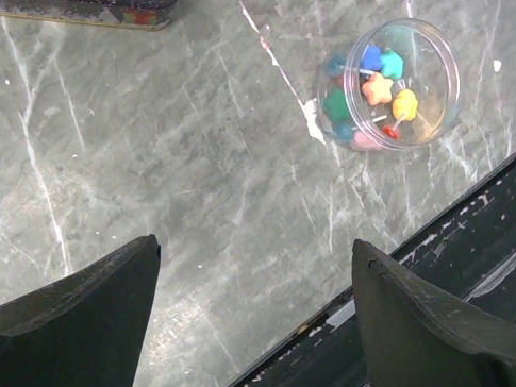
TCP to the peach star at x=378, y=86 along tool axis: 18.7 cm
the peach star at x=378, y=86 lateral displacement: Right by 8.0 cm
